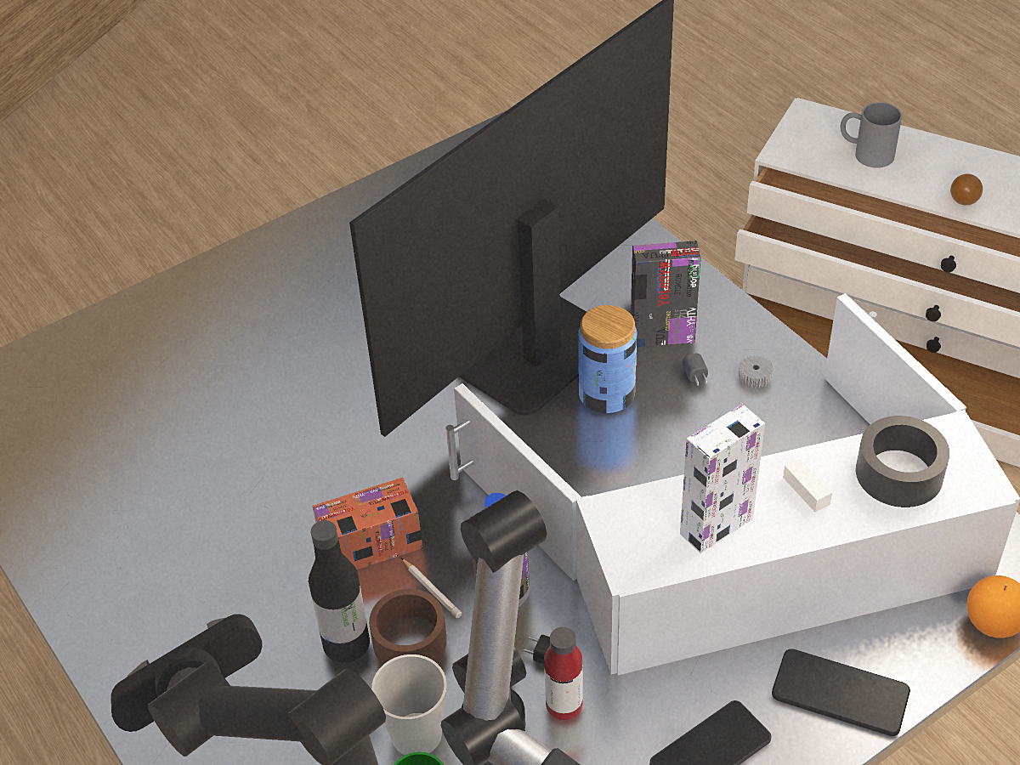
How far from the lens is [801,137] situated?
296.8cm

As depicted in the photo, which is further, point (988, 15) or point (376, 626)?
point (988, 15)

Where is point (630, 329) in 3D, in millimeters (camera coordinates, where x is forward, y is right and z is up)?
(2119, 165, 73)

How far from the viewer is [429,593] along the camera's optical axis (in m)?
2.008

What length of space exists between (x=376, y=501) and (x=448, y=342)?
244mm

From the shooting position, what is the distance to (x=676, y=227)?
135.41 inches

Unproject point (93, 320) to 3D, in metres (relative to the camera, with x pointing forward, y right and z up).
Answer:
(2.383, -0.641, 0.096)

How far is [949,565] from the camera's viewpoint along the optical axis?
1928mm

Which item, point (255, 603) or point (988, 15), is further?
point (988, 15)

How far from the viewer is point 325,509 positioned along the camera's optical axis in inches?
79.05

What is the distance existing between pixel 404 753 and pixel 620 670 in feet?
0.928

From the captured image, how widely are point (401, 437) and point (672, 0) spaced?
71.4cm

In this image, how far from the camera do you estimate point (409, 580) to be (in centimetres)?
202.4

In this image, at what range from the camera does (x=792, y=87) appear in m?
3.777

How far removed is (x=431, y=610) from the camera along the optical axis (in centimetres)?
195.2

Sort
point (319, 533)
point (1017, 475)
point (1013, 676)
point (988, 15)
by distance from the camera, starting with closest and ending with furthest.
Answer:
1. point (319, 533)
2. point (1013, 676)
3. point (1017, 475)
4. point (988, 15)

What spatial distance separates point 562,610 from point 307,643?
32.7 cm
